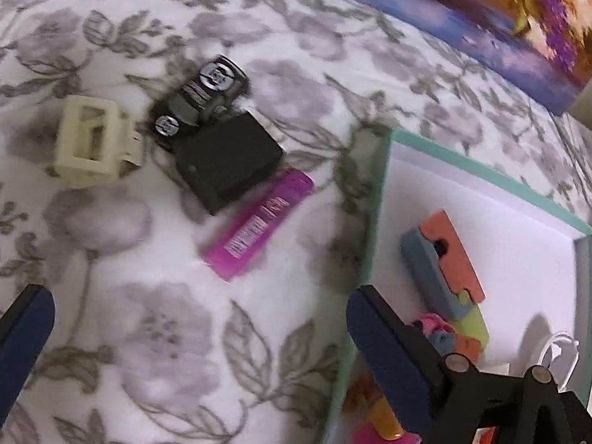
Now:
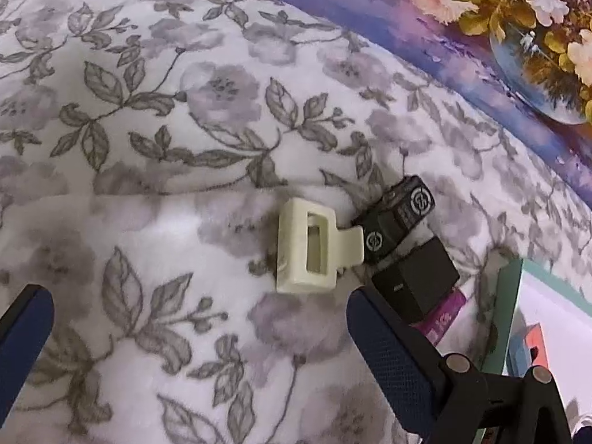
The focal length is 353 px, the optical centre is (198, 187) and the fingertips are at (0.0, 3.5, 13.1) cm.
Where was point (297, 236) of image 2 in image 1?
[65, 127]
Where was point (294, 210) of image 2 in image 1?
[66, 106]
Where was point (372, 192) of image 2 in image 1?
[173, 82]
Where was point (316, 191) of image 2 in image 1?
[111, 92]
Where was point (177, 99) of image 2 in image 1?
[9, 48]
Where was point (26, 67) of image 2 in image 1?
out of view
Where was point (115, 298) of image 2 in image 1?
out of view
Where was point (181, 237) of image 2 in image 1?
out of view
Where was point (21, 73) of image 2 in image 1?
out of view
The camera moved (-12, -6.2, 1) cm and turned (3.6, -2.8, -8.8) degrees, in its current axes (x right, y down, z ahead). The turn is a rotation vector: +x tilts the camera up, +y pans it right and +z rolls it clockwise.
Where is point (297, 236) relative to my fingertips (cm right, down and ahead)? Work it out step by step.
In image 1: (65, 127)
Lens distortion: small
Corrected for the turn = (65, 127) rotated by (-3.6, 2.8, 8.8) degrees = (94, 133)
Parallax in x = 94 - 297 = -203 px
Pixels from centre = 94 - 198 = -104 px
Depth = (focal length * move right - pixels from centre * move ahead) / parallax = (353 * (-12) - (-104) * 1) / (-203) = (-4236 - (-104)) / (-203) = -4132 / (-203) = 20.4 cm
Right of the camera ≈ 5.9 cm
Down from the camera ≈ 2.9 cm
From the fingertips = (right, down, depth) - fingertips = (5.9, 2.9, 20.4) - (0.0, 3.5, 13.1) = (5.9, -0.6, 7.3) cm
Between the fingers? no
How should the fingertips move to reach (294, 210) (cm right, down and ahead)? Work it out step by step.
In image 1: (66, 106)
Lens distortion: small
Corrected for the turn = (66, 106) rotated by (-3.6, 2.8, 8.8) degrees = (99, 113)
Parallax in x = 99 - 294 = -195 px
Pixels from centre = 99 - 198 = -99 px
Depth = (focal length * move right - pixels from centre * move ahead) / parallax = (353 * (-12) - (-99) * 1) / (-195) = (-4236 - (-99)) / (-195) = -4137 / (-195) = 21.2 cm
Right of the camera = (x - centre x) * depth / focal length = (294 - 198) * 21.2 / 353 = 5.8 cm
Down from the camera = (y - centre y) * depth / focal length = (210 - 187) * 21.2 / 353 = 1.4 cm
From the fingertips = (right, down, depth) - fingertips = (5.8, 1.4, 21.2) - (0.0, 3.5, 13.1) = (5.8, -2.1, 8.1) cm
Between the fingers? no
